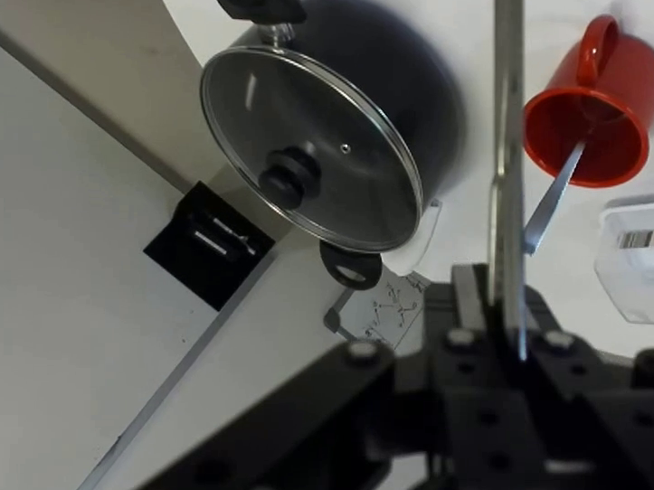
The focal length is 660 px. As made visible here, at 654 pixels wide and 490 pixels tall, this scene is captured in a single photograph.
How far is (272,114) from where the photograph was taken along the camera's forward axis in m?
0.58

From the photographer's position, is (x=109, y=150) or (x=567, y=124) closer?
(x=567, y=124)

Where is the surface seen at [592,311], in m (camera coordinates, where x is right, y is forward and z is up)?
(0.292, 0.720, -0.073)

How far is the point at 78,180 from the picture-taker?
55.75 inches

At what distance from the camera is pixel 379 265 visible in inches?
28.13

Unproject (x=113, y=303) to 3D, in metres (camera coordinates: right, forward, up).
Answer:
(-0.428, 1.353, -0.117)

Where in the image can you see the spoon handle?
(507, 89)

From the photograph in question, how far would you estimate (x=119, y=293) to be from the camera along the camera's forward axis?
136.4cm

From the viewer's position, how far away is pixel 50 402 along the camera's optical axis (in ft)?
4.11

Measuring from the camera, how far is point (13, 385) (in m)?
1.24

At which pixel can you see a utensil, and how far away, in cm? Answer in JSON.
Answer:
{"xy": [554, 198], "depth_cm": 49.8}

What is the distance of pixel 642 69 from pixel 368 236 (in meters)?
0.29

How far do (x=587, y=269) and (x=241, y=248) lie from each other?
0.88 meters

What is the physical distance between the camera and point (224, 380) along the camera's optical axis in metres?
1.38

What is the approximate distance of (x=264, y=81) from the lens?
1.831ft

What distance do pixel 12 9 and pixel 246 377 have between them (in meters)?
0.97

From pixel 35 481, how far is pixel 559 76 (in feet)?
3.74

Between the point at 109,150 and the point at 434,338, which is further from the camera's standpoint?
the point at 109,150

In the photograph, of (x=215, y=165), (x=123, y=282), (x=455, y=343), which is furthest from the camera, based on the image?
(x=215, y=165)
